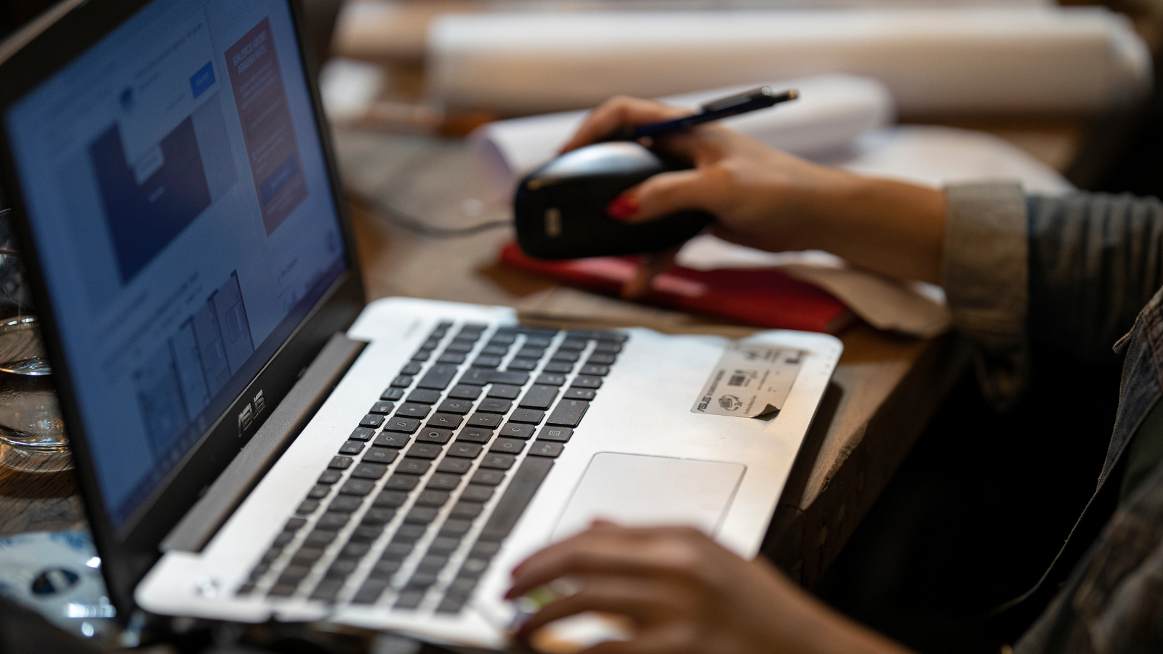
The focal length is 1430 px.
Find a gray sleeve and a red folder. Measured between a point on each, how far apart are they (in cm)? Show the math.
Gray sleeve: at (990, 282), depth ≈ 81.0 cm
Red folder: at (703, 288), depth ≈ 84.6 cm
Offset across the image ≈ 15.8 cm
Depth offset = 84.6 − 81.0 = 3.6 cm
Straight-line distance = √(offset across the image² + depth offset²) = √(15.8² + 3.6²) = 16.2 cm
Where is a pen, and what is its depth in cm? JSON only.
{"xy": [707, 114], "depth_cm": 83.6}
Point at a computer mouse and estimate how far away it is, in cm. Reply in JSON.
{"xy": [585, 199], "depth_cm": 82.4}
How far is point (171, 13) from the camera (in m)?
0.65
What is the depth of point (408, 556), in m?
0.62
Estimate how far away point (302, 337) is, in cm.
74.8
